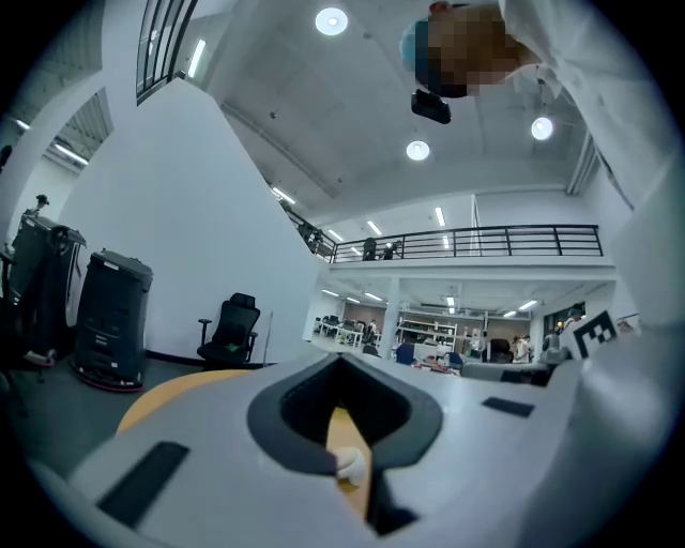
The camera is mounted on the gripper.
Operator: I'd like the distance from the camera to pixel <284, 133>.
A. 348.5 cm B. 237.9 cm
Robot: A. 348.5 cm
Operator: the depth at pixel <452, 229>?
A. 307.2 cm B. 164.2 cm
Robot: A. 307.2 cm
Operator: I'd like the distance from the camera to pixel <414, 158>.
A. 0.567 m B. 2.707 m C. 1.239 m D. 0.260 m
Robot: B. 2.707 m
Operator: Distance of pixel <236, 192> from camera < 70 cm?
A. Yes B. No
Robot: B. No
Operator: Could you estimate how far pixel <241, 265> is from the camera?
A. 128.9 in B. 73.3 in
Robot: B. 73.3 in
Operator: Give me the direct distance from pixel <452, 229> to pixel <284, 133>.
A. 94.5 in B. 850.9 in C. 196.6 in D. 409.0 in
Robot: C. 196.6 in
